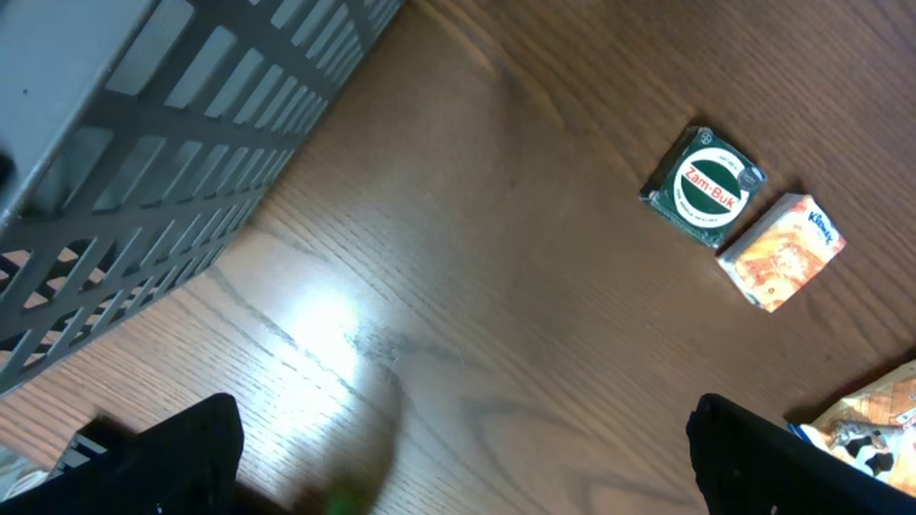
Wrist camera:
Euclidean distance to the orange box located at x=787, y=248 from fingertips	0.334 metres
the dark green box located at x=702, y=188 L-R distance from jaws	Right 0.170 metres
approach-axis distance from the fingertips to the dark green box located at x=702, y=188	0.246 metres
